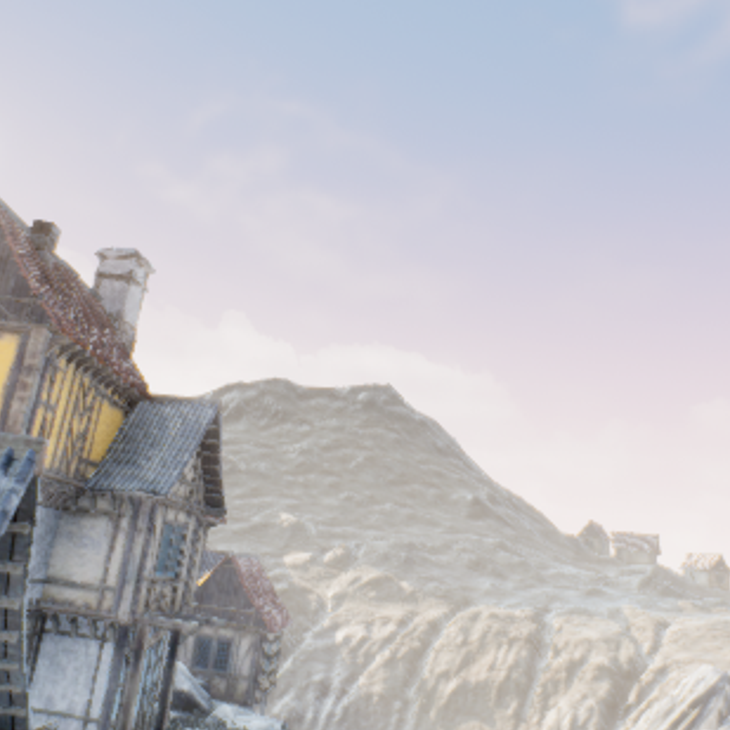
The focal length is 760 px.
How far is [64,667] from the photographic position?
63.1ft

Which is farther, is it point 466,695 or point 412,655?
point 412,655

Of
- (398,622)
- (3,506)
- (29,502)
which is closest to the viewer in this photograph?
(3,506)

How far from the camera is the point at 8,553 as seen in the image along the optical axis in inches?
282

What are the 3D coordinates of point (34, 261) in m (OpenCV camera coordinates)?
(-8.00, -2.52, 17.85)

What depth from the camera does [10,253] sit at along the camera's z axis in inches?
675

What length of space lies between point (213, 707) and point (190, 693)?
2390 mm

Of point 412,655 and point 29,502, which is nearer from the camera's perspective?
point 29,502

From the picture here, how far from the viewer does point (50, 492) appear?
731 inches

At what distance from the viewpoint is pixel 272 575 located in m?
80.0

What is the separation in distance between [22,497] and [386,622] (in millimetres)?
69913

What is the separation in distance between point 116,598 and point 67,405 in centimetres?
501

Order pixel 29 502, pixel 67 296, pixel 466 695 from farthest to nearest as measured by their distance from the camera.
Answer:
pixel 466 695
pixel 67 296
pixel 29 502

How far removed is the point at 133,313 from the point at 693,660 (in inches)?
2296

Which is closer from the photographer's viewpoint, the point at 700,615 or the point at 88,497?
the point at 88,497

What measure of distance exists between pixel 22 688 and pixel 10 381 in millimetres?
9647

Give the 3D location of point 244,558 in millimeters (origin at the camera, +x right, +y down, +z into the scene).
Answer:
(-5991, 9379, 37601)

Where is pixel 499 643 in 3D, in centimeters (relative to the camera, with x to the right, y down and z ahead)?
(1155, 2411, 6818)

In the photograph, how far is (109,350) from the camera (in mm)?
20489

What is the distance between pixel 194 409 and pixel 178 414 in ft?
1.60

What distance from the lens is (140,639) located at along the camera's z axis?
19.2 m

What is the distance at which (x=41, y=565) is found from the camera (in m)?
19.0

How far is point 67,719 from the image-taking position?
18908mm
